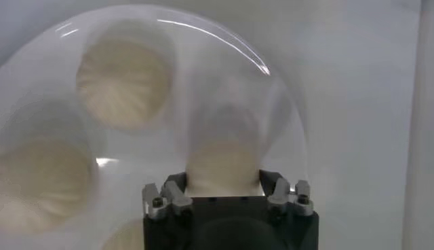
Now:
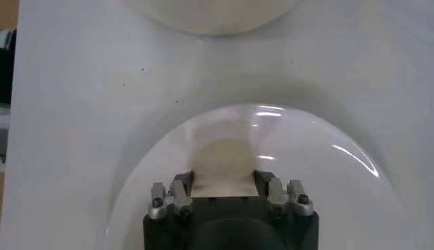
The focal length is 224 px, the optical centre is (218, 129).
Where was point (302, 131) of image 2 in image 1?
[225, 51]
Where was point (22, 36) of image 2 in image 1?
out of view
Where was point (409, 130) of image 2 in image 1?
[339, 72]
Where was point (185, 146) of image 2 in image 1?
[84, 45]
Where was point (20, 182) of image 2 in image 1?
out of view
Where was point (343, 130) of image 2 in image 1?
[273, 61]
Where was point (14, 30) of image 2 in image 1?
out of view
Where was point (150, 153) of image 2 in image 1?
[35, 45]
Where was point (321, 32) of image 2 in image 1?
out of view
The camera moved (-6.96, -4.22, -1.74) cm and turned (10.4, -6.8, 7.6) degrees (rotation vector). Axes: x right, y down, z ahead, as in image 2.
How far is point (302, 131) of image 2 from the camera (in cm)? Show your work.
Same point in image 1: (225, 51)
Lens distortion: small
With the camera's turn undone = (225, 51) rotated by (-10.4, 6.8, -7.6) degrees = (243, 92)
Parallax in x = 243 − 302 = -59 px
Pixels from centre = 243 − 218 = 25 px
Depth = (focal length × move right − pixels from centre × move ahead) ÷ parallax = (224 × (-6.96) − 25 × (-1.74)) ÷ (-59) = (-1559.04 − (-43.5)) ÷ (-59) = -1515.54 ÷ (-59) = 25.7 cm
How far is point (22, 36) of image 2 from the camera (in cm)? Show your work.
Same point in image 1: out of view, so can't triangulate
Depth ≈ 28.9 cm
